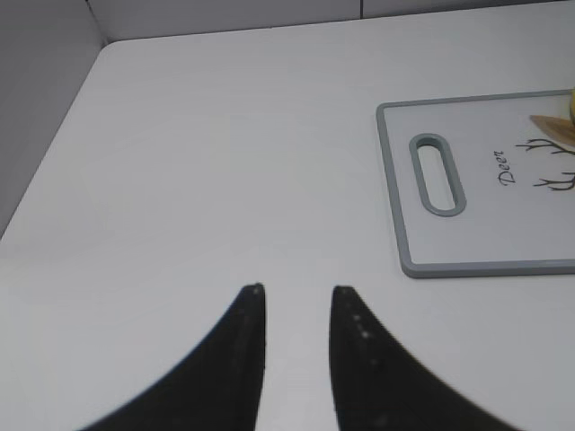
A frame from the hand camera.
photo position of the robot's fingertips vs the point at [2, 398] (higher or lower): Higher
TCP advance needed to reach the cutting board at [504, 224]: 26 cm
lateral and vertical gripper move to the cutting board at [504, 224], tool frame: Right by 19 cm, down by 8 cm
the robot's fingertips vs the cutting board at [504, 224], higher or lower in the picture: Lower
